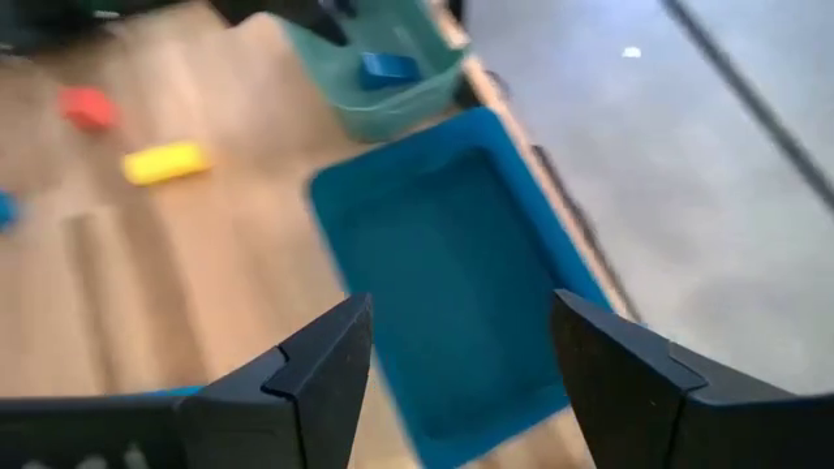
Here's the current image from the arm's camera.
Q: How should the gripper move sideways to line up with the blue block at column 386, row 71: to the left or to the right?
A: Left.
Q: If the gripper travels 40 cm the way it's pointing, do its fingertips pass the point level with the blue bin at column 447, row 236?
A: Yes.
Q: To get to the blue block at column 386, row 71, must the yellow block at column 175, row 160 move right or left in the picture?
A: Right.
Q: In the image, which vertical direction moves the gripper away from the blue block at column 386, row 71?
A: Down.
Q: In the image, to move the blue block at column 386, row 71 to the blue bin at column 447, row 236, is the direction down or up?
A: Down.
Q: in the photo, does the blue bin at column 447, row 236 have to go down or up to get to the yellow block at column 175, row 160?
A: Up.
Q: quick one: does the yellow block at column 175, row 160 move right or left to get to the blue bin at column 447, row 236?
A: Right.
